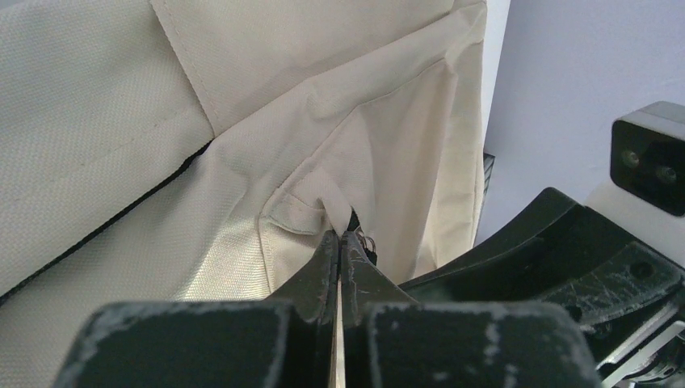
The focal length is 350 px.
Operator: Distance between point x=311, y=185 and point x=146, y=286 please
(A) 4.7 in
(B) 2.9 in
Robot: B
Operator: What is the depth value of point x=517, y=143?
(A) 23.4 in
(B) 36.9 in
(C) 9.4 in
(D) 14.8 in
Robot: A
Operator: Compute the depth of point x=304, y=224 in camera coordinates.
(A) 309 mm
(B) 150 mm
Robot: B
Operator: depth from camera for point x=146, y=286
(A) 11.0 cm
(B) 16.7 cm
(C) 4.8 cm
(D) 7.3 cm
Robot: A
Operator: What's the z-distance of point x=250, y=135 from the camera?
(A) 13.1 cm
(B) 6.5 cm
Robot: A
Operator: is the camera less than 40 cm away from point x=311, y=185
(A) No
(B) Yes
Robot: B
